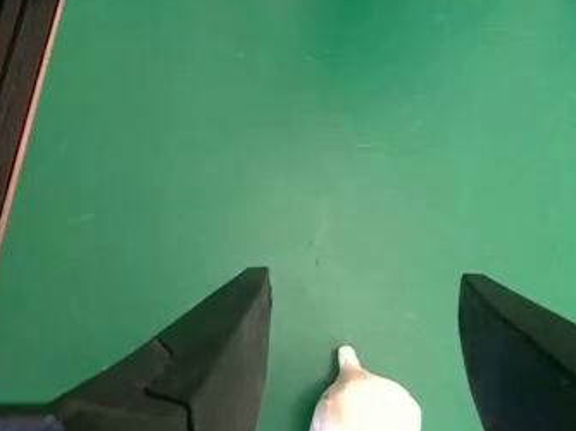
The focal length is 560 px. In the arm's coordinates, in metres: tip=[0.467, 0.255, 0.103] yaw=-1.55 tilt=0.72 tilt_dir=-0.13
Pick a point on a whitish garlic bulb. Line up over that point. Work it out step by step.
Whitish garlic bulb: pixel (368, 419)
Where the gripper would land: (309, 339)
Gap right in the image ≈ 0.015 m
Gap up in the image ≈ -0.025 m
Image right, in the arm's axes = (cos(yaw), sin(yaw)) = (cos(-1.55), sin(-1.55)) = (0.021, -1.000)
Image up, in the arm's axes = (-sin(yaw), cos(yaw)) = (1.000, 0.021)
Move = gap right × image right + gap up × image up = 0.015 × (0.021, -1.000) + (-0.025) × (1.000, 0.021) = (-0.025, -0.016) m
Target = tip + move = (0.467, 0.255) + (-0.025, -0.016) = (0.442, 0.239) m
Length of the move = √((-0.025)² + (-0.016)²) = 0.030 m
Lined up already (within 0.02 m)? 0.030 ≥ 0.02, so no
